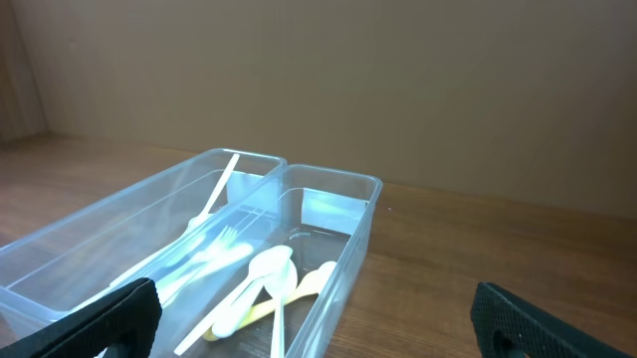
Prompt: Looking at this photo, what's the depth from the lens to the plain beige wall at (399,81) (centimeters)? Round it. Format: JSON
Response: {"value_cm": 55}

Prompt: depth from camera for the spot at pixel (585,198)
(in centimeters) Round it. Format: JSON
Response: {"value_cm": 53}

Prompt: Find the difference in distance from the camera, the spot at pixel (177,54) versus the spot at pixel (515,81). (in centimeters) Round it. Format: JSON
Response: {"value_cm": 18}

